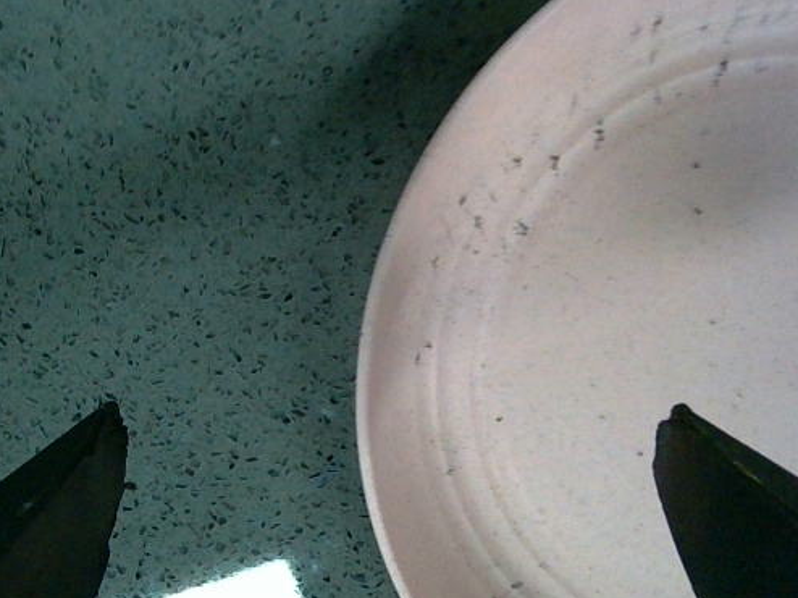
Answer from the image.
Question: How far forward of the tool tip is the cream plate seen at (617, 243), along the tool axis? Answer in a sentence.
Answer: Along where the gripper points, the separation between its tips and the cream plate seen at (617, 243) is 7.5 cm.

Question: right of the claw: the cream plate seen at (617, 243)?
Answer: yep

